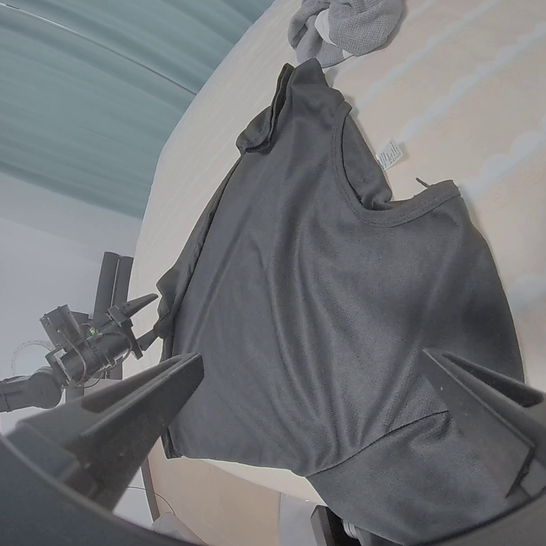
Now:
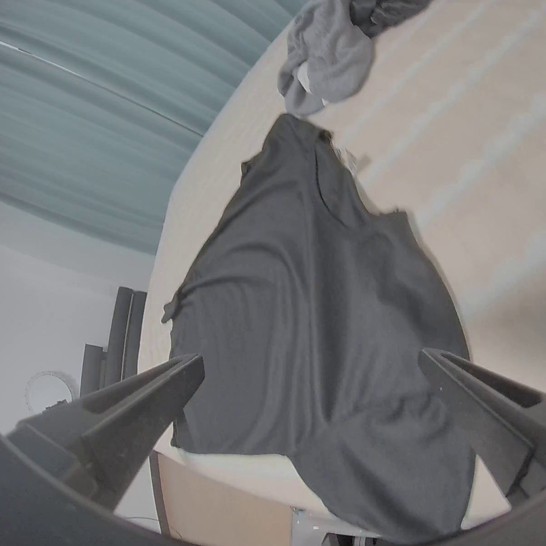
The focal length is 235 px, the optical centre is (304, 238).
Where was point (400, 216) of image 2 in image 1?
[444, 185]
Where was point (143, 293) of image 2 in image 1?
[129, 259]
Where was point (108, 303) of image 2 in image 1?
[94, 269]
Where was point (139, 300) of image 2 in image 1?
[125, 266]
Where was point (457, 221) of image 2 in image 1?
[512, 198]
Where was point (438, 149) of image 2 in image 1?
[488, 115]
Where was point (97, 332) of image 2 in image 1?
[83, 299]
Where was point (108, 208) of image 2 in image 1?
[95, 170]
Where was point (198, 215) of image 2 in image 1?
[189, 177]
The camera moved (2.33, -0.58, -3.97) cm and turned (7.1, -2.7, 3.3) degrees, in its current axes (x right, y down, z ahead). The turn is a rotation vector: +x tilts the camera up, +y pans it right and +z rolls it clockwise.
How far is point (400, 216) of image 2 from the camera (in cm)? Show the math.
Same point in image 1: (444, 185)
Lens distortion: too large to triangulate
Depth by eye ≈ 18.7 cm
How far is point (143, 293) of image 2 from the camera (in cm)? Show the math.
Same point in image 1: (129, 259)
Lens distortion: too large to triangulate
Depth by eye ≈ 211.5 cm
